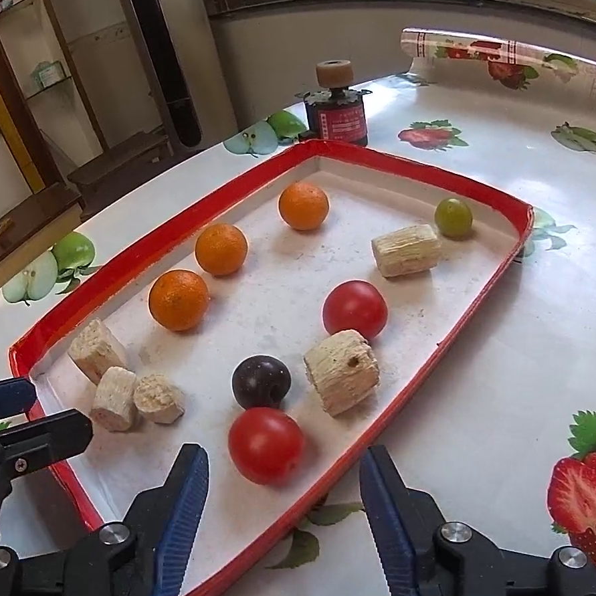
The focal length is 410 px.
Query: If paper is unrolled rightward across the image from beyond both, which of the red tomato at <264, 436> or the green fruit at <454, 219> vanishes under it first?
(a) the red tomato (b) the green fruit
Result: a
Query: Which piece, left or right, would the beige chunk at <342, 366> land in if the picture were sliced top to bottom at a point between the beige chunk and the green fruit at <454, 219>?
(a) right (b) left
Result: b
